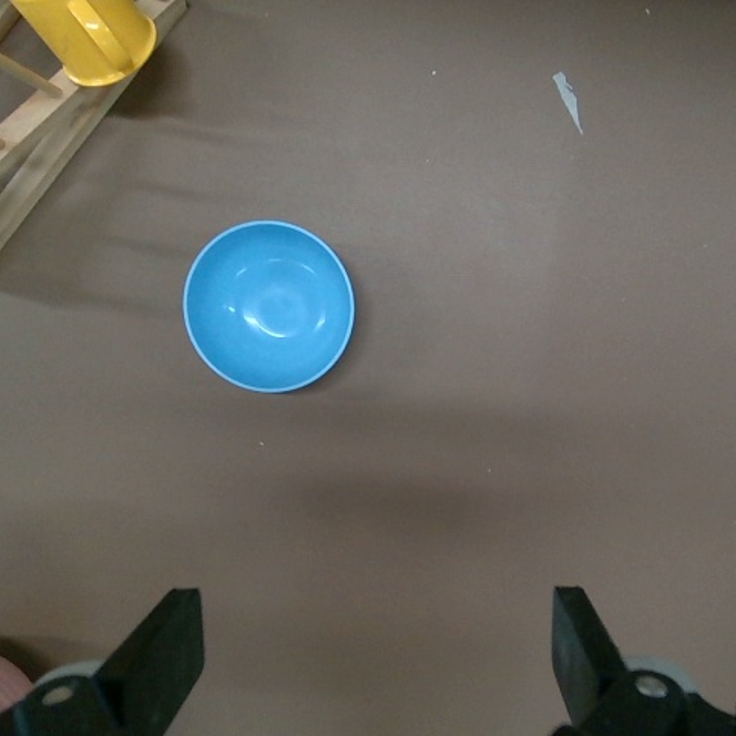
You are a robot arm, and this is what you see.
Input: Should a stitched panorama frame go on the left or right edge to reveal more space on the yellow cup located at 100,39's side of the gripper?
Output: left
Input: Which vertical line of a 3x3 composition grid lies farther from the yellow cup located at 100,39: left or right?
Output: right
